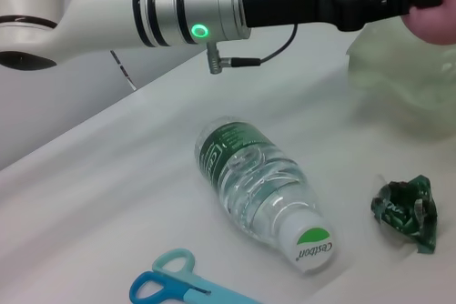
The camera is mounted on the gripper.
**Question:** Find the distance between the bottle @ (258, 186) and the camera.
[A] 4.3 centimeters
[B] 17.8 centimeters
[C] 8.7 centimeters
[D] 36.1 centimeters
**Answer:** D

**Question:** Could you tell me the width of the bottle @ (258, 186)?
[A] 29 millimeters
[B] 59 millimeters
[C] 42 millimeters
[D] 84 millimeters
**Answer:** B

